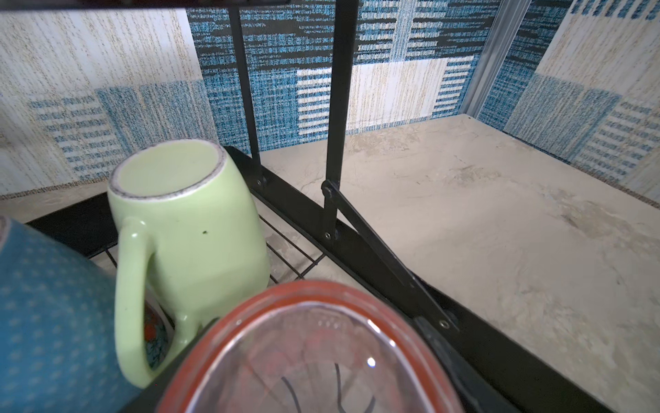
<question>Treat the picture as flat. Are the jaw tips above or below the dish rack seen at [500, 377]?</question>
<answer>above</answer>
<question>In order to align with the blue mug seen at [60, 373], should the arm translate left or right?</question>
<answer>left</answer>
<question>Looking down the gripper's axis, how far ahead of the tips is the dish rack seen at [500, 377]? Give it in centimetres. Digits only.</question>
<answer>1.8</answer>
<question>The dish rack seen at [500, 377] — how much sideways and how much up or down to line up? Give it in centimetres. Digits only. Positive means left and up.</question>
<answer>(-11.2, -6.7)</answer>
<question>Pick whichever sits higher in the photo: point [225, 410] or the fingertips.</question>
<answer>the fingertips</answer>
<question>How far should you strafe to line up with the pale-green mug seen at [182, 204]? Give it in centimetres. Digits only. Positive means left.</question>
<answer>6.2</answer>
